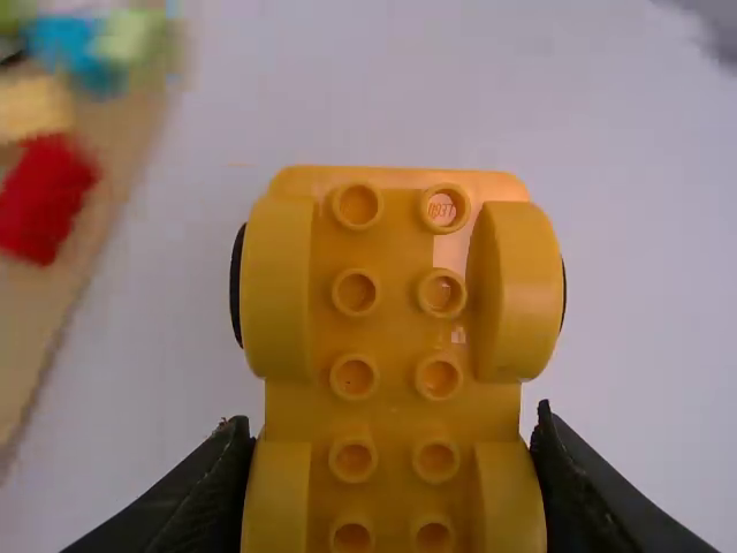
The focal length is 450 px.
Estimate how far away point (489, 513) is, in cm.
7.4
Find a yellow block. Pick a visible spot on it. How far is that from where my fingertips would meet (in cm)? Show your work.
Where the fingertips would meet: pixel (380, 444), depth ≈ 9.5 cm
Yellow block: pixel (364, 270), depth ≈ 7.7 cm
Forward = object depth − fingertip depth = 7.7 − 9.5 = -1.8 cm
Right of the fingertips ≈ -0.3 cm
Down from the fingertips ≈ -3.6 cm
Distance = √(forward² + right² + down²) = √((-1.8)² + (-0.3)² + (-3.6)²) = 4.0 cm
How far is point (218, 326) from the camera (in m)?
0.252
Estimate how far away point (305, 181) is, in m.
0.083
